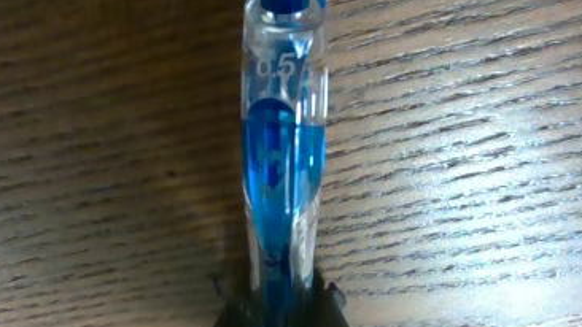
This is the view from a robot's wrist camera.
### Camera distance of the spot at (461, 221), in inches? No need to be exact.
4 inches

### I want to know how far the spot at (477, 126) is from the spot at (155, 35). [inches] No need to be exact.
2 inches

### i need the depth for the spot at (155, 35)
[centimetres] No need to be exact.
7 centimetres

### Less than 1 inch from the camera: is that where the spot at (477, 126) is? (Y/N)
N

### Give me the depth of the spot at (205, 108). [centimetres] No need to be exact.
8 centimetres

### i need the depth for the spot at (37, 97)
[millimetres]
73 millimetres

